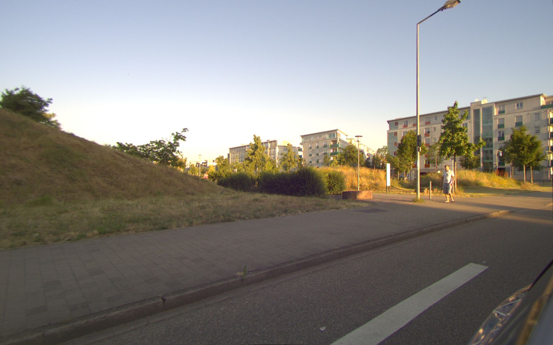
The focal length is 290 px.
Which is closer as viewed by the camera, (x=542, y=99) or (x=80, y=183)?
(x=80, y=183)

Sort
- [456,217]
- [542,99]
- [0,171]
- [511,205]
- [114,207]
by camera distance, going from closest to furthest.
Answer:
1. [456,217]
2. [114,207]
3. [0,171]
4. [511,205]
5. [542,99]

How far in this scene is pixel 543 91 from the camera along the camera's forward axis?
60.5 meters

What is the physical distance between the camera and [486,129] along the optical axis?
228 ft

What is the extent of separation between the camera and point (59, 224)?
21.8 ft

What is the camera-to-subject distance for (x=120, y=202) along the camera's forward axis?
10.7 m

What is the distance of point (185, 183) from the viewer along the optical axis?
16.5m

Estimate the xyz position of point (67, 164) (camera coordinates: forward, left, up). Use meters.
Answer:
(13.65, 9.80, 0.20)

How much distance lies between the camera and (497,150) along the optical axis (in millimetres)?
66788

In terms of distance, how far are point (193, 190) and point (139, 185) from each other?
9.04 ft

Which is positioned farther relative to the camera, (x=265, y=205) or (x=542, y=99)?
(x=542, y=99)

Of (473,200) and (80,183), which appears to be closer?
(80,183)

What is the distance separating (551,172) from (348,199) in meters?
70.8

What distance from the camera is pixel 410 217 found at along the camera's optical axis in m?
8.37

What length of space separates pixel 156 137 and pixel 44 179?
12282 millimetres

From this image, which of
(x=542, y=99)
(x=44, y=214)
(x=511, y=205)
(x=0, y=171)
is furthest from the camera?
(x=542, y=99)

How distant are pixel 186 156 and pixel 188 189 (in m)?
44.7

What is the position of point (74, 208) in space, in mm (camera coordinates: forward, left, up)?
(9296, 6448, -1242)

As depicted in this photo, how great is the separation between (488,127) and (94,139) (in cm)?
8307

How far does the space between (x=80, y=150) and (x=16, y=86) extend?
1008cm

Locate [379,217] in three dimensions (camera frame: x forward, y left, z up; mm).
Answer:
(8243, -3080, -1344)

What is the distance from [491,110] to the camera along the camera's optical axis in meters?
67.8

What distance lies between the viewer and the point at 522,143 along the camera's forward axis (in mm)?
25452
